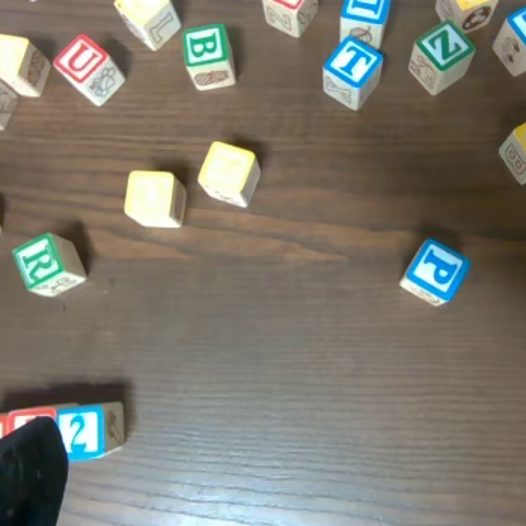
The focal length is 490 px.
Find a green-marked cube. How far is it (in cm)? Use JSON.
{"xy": [443, 51], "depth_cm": 32.3}
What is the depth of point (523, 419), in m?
0.306
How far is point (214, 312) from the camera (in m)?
0.330
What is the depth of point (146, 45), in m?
0.371
